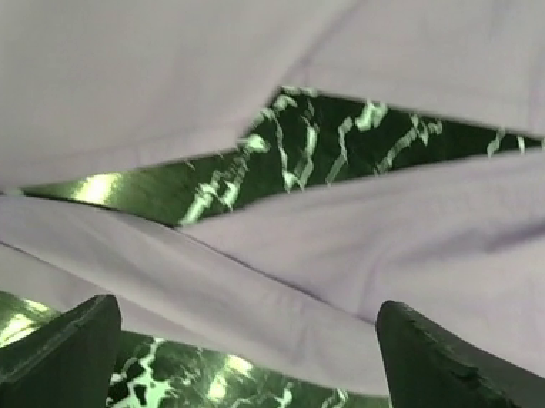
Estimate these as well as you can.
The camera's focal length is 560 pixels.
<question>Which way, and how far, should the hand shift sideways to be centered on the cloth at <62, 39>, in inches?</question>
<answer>Left: 5.0 inches.</answer>
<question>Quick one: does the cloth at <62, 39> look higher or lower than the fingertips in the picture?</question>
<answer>Higher.</answer>
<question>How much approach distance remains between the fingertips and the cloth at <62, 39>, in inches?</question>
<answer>Approx. 10.1 inches.</answer>
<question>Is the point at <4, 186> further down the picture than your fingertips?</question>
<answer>No.</answer>
